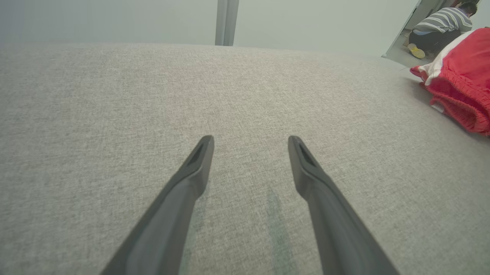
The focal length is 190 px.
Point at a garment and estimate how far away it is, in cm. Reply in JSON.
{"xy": [433, 41], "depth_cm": 185.1}
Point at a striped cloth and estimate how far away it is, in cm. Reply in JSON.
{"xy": [449, 20], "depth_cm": 170.8}
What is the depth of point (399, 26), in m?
0.80
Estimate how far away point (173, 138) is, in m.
0.14
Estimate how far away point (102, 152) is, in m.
0.12
